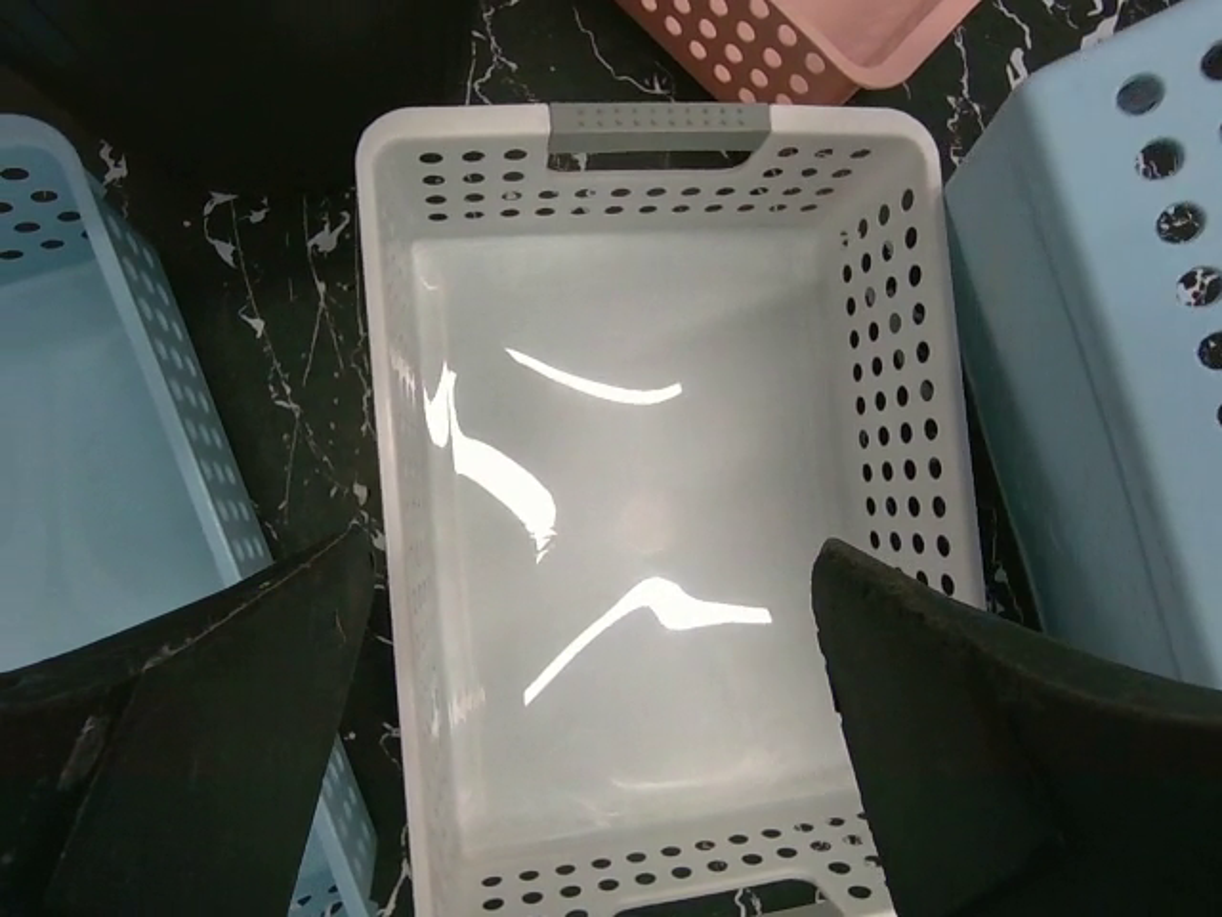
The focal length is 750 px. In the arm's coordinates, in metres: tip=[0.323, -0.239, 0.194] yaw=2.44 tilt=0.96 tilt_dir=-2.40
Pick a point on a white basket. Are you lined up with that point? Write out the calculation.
White basket: pixel (652, 381)
Spot straight below the gripper: (521, 539)
Offset right in the picture ≈ 0.058 m
Offset up in the picture ≈ 0.071 m
Picture right, in the arm's axes = (cos(yaw), sin(yaw)) = (cos(2.44), sin(2.44)) = (-0.764, 0.645)
Picture up, in the arm's axes = (-sin(yaw), cos(yaw)) = (-0.645, -0.764)
Move = offset right × picture right + offset up × picture up = 0.058 × (-0.764, 0.645) + 0.071 × (-0.645, -0.764) = (-0.090, -0.017) m
Target = tip + move = (0.323, -0.239) + (-0.090, -0.017) = (0.233, -0.256) m
Length of the move = √((-0.090)² + (-0.017)²) = 0.092 m
Lined up (within 0.02 m)? 0.092 ≥ 0.02, so no
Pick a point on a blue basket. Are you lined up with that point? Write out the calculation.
Blue basket: pixel (1083, 201)
Spot straight below the gripper: (521, 539)
Offset right in the picture ≈ 0.147 m
Offset up in the picture ≈ 0.098 m
Picture right, in the arm's axes = (cos(yaw), sin(yaw)) = (cos(2.44), sin(2.44)) = (-0.764, 0.645)
Picture up, in the arm's axes = (-sin(yaw), cos(yaw)) = (-0.645, -0.764)
Move = offset right × picture right + offset up × picture up = 0.147 × (-0.764, 0.645) + 0.098 × (-0.645, -0.764) = (-0.176, 0.020) m
Target = tip + move = (0.323, -0.239) + (-0.176, 0.020) = (0.147, -0.219) m
Length of the move = √((-0.176)² + 0.020²) = 0.177 m
Lined up (within 0.02 m)? 0.177 ≥ 0.02, so no
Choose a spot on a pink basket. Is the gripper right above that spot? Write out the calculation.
Pink basket: pixel (808, 52)
Spot straight below the gripper: (521, 539)
Offset right in the picture ≈ 0.098 m
Offset up in the picture ≈ 0.180 m
Picture right, in the arm's axes = (cos(yaw), sin(yaw)) = (cos(2.44), sin(2.44)) = (-0.764, 0.645)
Picture up, in the arm's axes = (-sin(yaw), cos(yaw)) = (-0.645, -0.764)
Move = offset right × picture right + offset up × picture up = 0.098 × (-0.764, 0.645) + 0.180 × (-0.645, -0.764) = (-0.191, -0.074) m
Target = tip + move = (0.323, -0.239) + (-0.191, -0.074) = (0.132, -0.313) m
Length of the move = √((-0.191)² + (-0.074)²) = 0.205 m
Lined up (within 0.02 m)? 0.205 ≥ 0.02, so no
